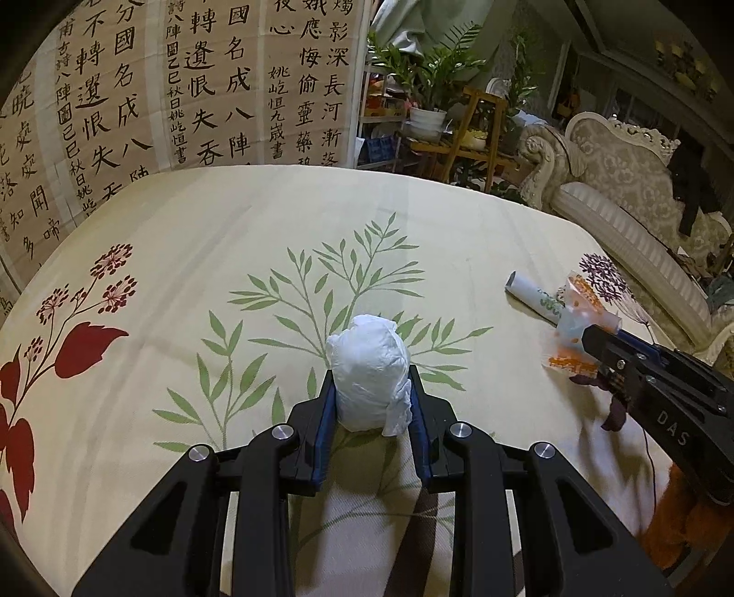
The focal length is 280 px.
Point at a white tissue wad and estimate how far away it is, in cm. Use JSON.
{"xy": [368, 357], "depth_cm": 10.2}
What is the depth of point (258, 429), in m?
0.121
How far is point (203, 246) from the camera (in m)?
0.209
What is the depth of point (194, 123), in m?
0.513
